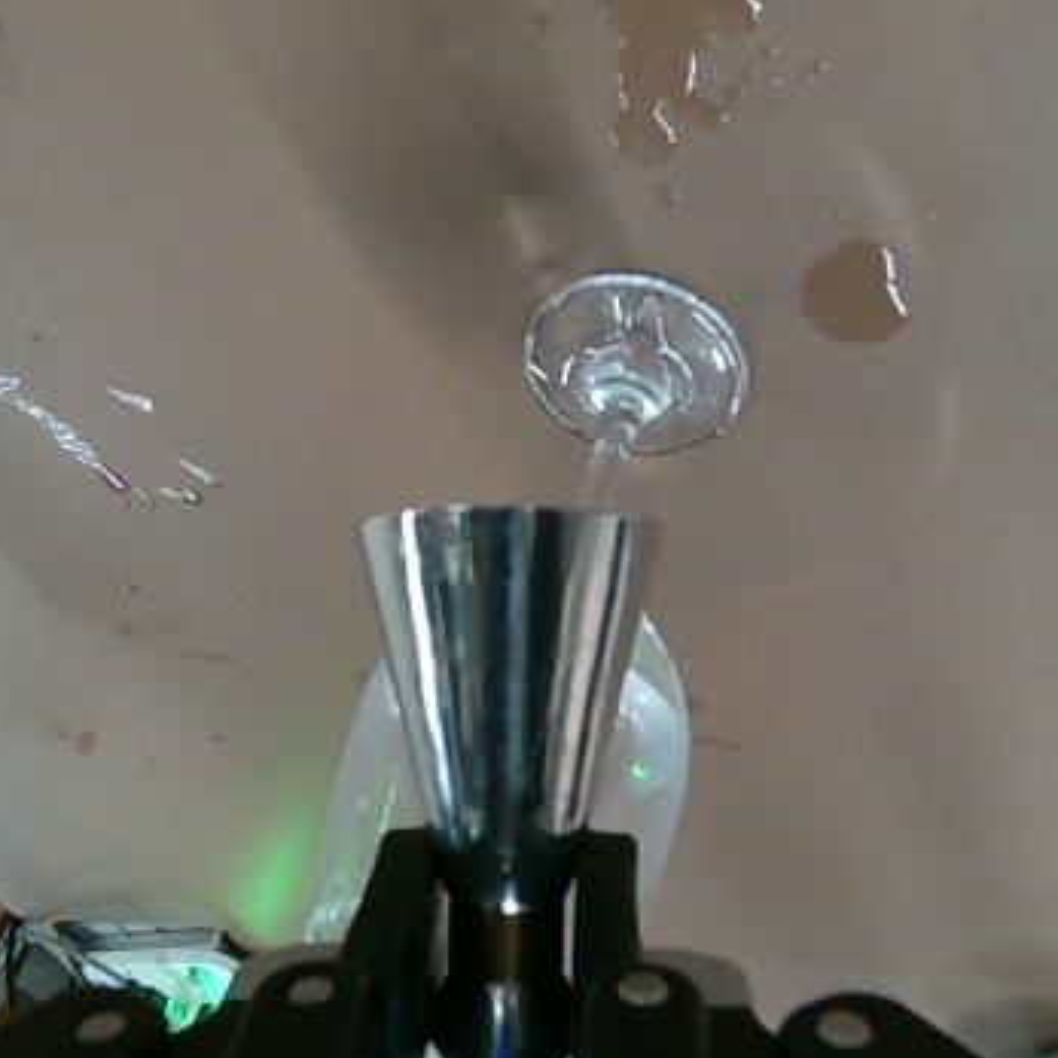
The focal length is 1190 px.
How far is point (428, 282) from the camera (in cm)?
36.0
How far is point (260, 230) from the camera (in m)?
0.360
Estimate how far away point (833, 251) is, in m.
0.321
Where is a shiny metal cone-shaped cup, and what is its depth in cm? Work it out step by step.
Pixel: (513, 608)
Edges: (507, 507), (507, 910)
Span in the image = 910 - 507 = 403 px
Physical span ≈ 4.9 cm
Depth = focal length * physical span / span in the image = 1190 * 4.9 / 403 = 14.5 cm
